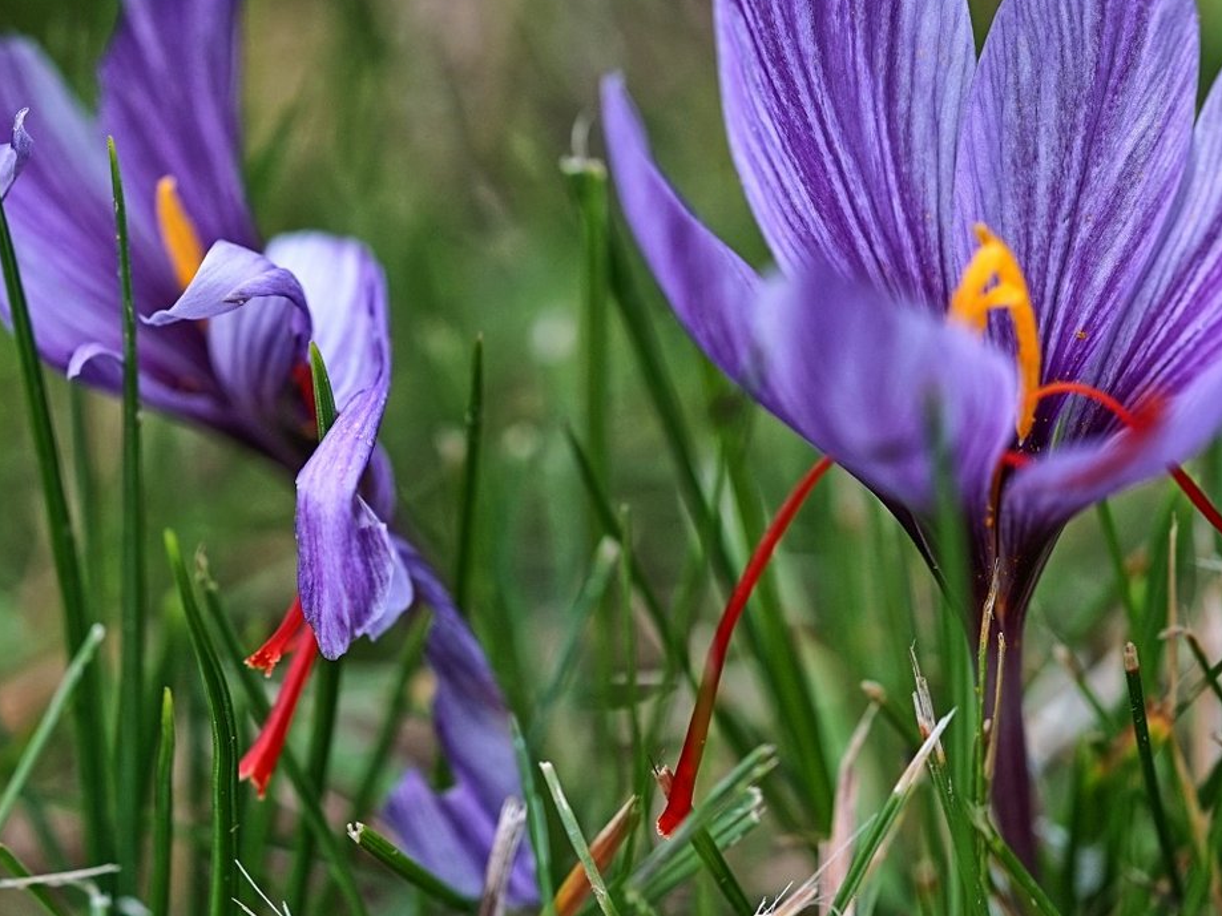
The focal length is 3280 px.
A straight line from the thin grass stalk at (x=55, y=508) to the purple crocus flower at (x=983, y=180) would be 0.064 m long.
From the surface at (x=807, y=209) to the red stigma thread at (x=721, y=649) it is 0.027 m.
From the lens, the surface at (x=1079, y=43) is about 0.191 m away.
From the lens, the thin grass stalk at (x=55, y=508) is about 0.212 m away.
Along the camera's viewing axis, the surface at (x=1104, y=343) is 0.195 m out.
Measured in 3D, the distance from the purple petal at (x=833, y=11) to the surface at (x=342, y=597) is 0.044 m.
